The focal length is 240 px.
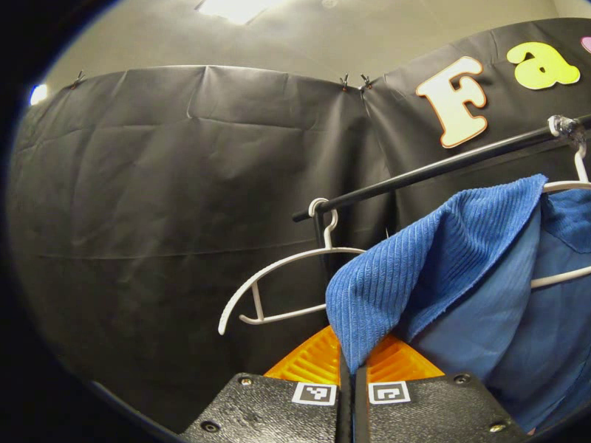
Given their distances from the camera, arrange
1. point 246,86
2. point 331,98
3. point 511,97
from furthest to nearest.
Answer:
point 331,98 → point 246,86 → point 511,97

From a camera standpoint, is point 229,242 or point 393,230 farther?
point 393,230

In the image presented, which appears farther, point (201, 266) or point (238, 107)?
point (238, 107)

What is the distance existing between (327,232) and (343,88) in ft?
2.694

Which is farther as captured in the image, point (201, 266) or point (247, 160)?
point (247, 160)

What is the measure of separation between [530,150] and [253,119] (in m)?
0.761

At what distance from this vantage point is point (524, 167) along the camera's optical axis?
1.162 ft

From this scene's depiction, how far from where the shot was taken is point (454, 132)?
539 mm

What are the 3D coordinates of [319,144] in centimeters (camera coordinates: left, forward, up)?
(-6.7, 69.8, 27.2)

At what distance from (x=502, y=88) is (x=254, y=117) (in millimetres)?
739

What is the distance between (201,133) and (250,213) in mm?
279

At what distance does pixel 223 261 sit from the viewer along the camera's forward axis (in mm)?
505

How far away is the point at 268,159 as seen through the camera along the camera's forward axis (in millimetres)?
609

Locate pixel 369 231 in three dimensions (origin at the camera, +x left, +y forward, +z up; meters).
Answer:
(-0.217, 0.677, -0.035)

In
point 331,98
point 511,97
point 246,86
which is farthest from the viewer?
point 331,98

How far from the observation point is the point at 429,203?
63.3cm

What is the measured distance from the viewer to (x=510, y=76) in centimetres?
32.8

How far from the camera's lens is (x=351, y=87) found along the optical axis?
87.7 cm

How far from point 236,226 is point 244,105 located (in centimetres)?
40.8

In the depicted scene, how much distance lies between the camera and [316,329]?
538mm

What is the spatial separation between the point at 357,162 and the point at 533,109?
23.31 inches

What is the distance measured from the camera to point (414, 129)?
67.5 cm

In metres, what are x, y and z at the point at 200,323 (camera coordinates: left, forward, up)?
(0.226, 0.458, -0.253)
